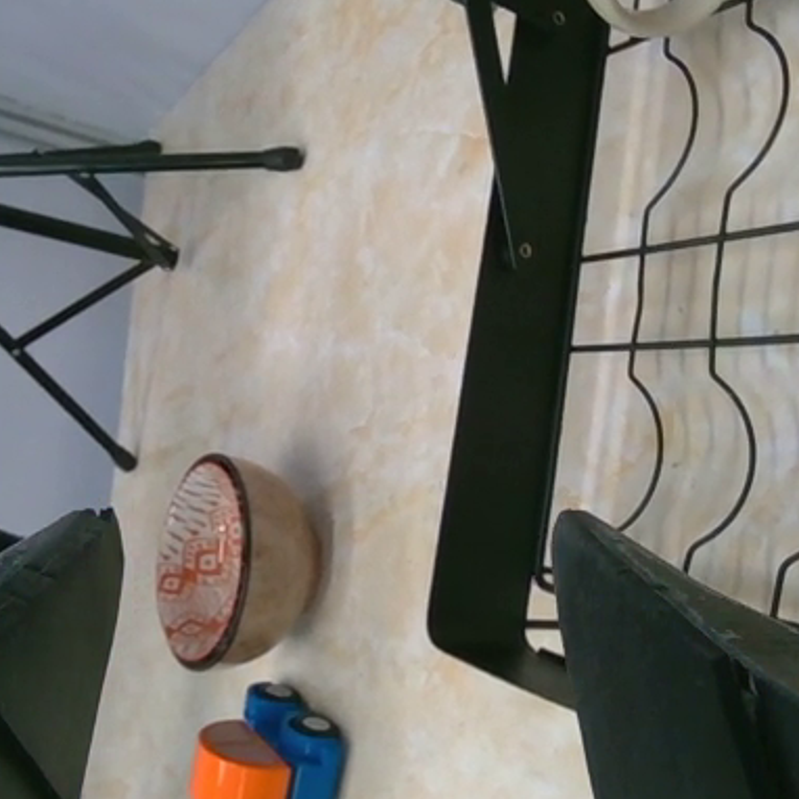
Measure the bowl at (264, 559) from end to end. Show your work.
Physical span ~ 11.4 cm
Opposite edges: (219, 663), (259, 466)
Span in pixels = sqrt((259 - 219)**2 + (663 - 466)**2) = 201 px
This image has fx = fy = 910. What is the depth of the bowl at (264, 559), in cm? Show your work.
Distance from the camera = focal length * physical span / span in pixels = 910 * 11.4 / 201 = 51.6 cm
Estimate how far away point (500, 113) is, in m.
0.340
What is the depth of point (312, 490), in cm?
57.6
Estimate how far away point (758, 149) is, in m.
0.333
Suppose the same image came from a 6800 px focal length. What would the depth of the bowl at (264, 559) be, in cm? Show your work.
Distance from the camera = focal length * physical span / span in pixels = 6800 * 11.4 / 201 = 385.7 cm
